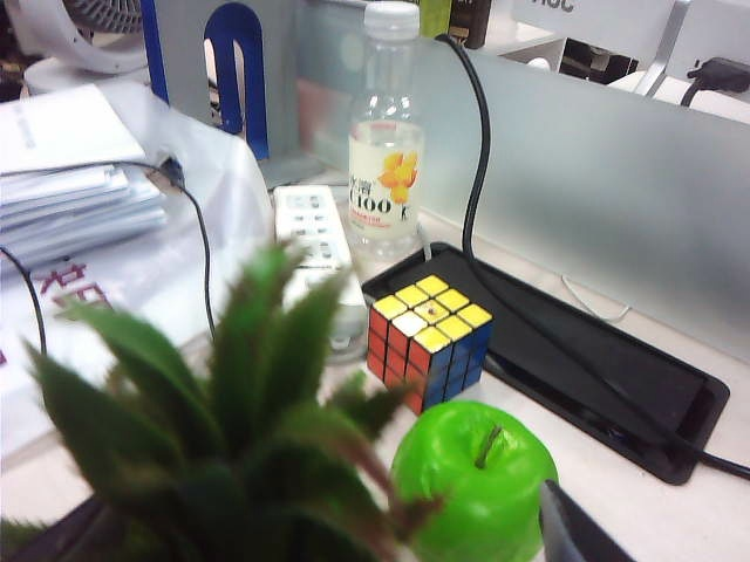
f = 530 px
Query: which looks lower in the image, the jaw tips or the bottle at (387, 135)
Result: In the image, the jaw tips appear lower than the bottle at (387, 135).
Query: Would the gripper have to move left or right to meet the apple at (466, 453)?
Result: The answer is right.
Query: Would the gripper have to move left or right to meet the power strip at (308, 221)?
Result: The answer is left.
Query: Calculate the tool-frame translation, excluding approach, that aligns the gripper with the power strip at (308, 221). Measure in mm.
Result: You'd move 61 millimeters left and 113 millimeters down.
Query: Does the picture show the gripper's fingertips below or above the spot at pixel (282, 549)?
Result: In the picture, the gripper's fingertips are above the spot at pixel (282, 549).
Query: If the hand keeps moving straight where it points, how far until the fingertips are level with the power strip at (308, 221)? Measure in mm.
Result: 348 millimeters from the fingertips.
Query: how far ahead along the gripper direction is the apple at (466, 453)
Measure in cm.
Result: Estimated 11 centimeters.
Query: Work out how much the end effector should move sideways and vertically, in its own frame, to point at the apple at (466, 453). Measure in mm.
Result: Move 46 millimeters right and 114 millimeters down.
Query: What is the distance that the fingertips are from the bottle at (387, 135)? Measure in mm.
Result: Around 357 millimeters to the bottle at (387, 135).
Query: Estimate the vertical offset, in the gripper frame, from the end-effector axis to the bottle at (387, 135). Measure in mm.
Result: Go 41 millimeters down.
